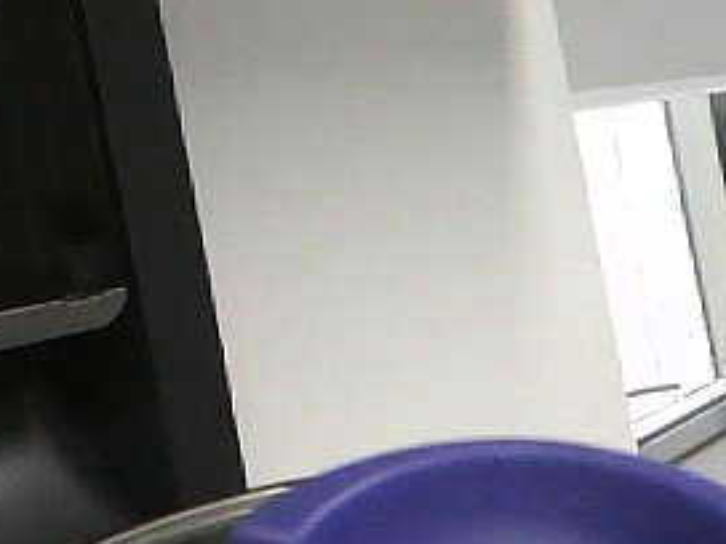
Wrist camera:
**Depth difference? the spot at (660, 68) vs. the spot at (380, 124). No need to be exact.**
About 444 millimeters.

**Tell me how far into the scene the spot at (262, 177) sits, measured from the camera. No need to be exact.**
About 641 millimeters.

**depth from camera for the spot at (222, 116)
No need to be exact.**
About 628 millimeters.

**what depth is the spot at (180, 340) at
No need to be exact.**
About 503 millimeters.

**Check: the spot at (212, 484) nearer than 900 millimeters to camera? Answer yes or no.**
Yes.

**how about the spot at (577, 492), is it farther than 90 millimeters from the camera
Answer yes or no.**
Yes.

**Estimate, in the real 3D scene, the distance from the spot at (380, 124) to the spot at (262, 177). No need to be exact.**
About 92 millimeters.

